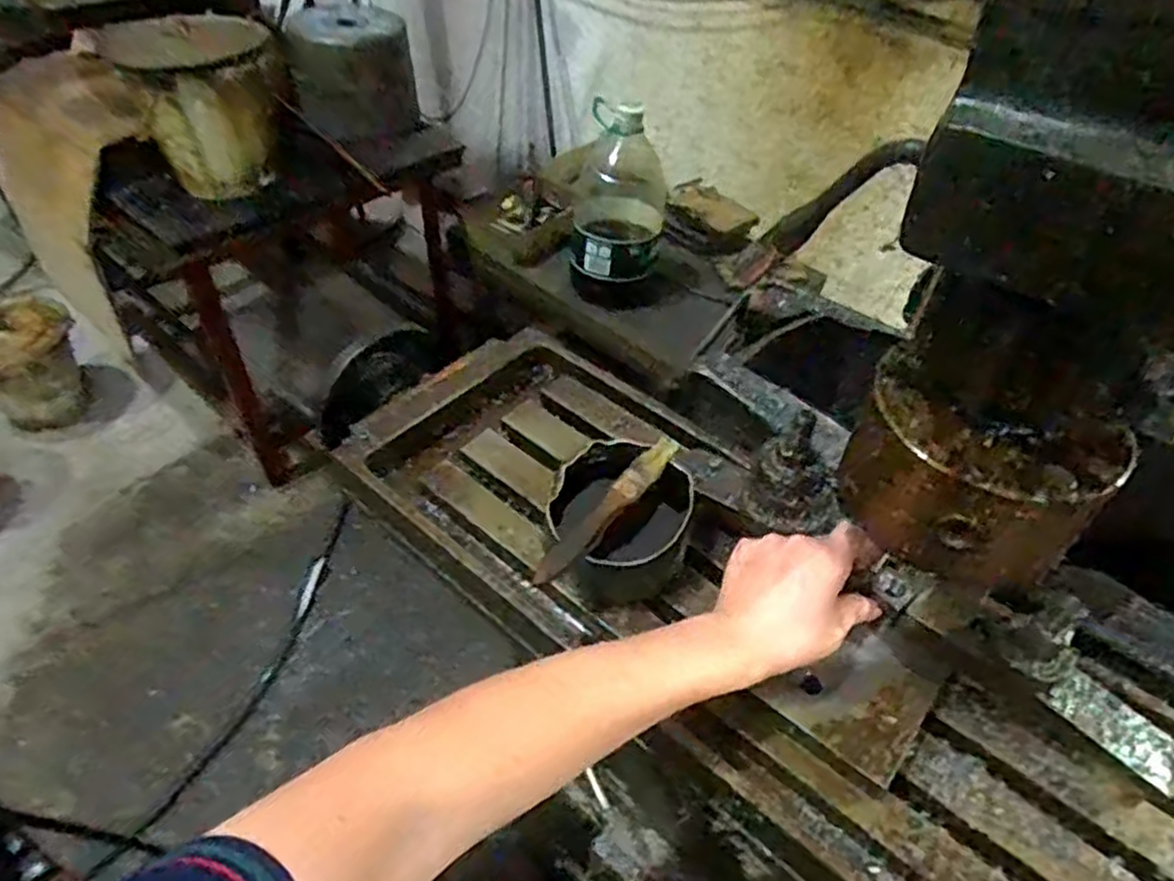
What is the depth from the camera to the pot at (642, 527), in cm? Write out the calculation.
Edge pixels: (620, 438), (620, 605)
True size across the line of sight ≈ 12.4 cm
Size in the image = 605 - 438 = 167 px
Focal length ≈ 740 px
Distance = focal length × true size / size in the image = 740 × 12.4 / 167 = 54.9 cm
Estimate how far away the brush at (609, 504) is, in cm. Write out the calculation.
Edge pixels: (673, 440), (536, 586)
True size across the line of sight ≈ 14.0 cm
Size in the image = √((673 - 536)² + (586 - 440)²) = 200 px
Distance = focal length × true size / size in the image = 740 × 14.0 / 200 = 51.8 cm
